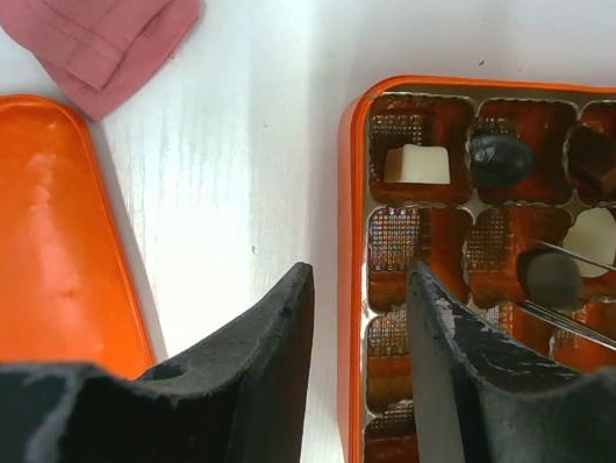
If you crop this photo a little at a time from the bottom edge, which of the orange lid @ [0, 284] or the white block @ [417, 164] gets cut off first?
The orange lid
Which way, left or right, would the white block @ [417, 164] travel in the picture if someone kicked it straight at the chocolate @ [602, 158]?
Right
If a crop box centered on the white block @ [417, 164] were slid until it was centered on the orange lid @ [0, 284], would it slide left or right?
Left
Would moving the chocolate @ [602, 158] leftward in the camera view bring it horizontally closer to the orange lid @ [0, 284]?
Yes
